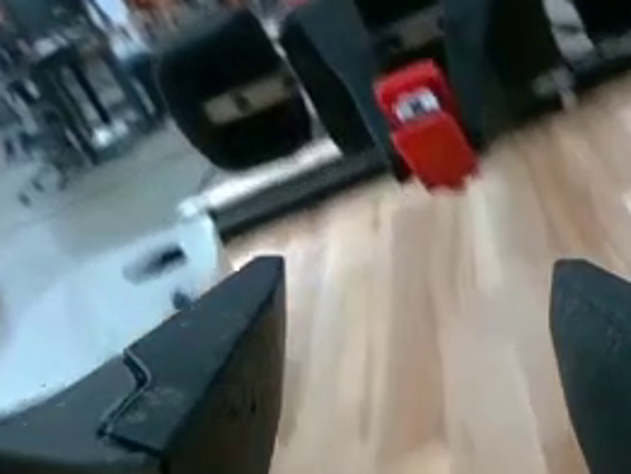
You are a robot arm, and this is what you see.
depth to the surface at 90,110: 5.133 metres
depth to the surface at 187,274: 0.643 metres
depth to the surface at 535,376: 0.404 metres
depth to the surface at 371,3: 0.283 metres
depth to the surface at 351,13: 0.274 metres
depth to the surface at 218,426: 0.072 metres
